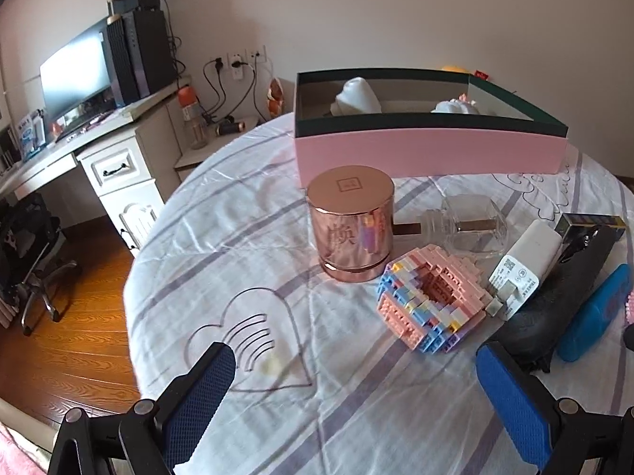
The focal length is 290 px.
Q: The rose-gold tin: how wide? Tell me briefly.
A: 4.1 cm wide.
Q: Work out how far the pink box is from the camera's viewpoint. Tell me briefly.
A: Roughly 22.2 cm.
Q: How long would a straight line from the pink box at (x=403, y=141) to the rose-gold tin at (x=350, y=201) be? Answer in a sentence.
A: It comes to 11.4 cm.
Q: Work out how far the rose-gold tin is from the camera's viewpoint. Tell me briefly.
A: Approximately 14.1 cm.
